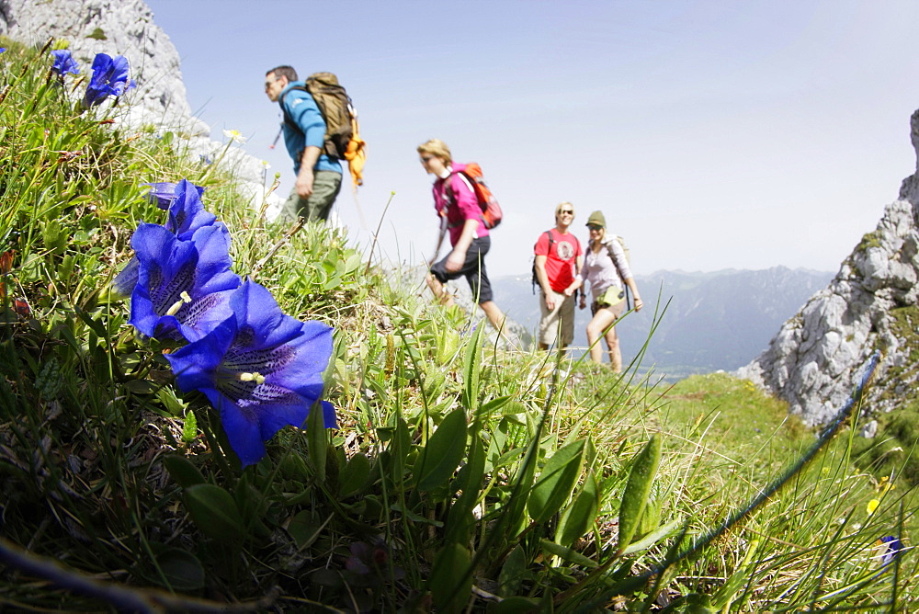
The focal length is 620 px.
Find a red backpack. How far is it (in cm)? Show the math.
Location: (482, 193)
Edges: (466, 164), (497, 224)
Size in the image = √((497 − 466)² + (224 − 164)²) = 68 px
Actual size ≈ 48.2 cm
Depth = focal length × actual size / size in the image = 620 × 48.2 / 68 = 439.5 cm
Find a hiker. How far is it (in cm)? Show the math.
Location: (460, 233)
Edges: (435, 139), (495, 328)
Size in the image = √((495 − 435)² + (328 − 139)²) = 198 px
Actual size ≈ 137.7 cm
Depth = focal length × actual size / size in the image = 620 × 137.7 / 198 = 431.2 cm
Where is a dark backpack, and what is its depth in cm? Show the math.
Location: (329, 110)
Edges: (312, 74), (346, 152)
Size in the image = √((346 − 312)² + (152 − 74)²) = 85 px
Actual size ≈ 56.7 cm
Depth = focal length × actual size / size in the image = 620 × 56.7 / 85 = 413.6 cm
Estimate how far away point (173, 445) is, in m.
1.564
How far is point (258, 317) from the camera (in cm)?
144.2
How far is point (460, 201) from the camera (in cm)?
427.4
